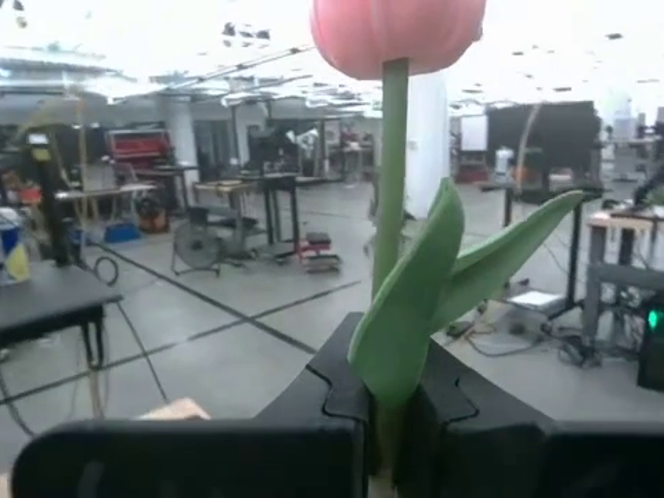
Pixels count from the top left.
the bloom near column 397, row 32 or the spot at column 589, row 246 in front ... The bloom near column 397, row 32
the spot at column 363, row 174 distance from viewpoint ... 5.31 meters
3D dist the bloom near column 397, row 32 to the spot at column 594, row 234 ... 2.98 meters
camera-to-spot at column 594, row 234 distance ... 2.64 meters
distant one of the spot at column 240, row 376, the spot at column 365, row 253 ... The spot at column 365, row 253
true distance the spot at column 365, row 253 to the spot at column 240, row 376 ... 2.57 meters
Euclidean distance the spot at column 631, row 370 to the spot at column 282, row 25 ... 4.57 meters
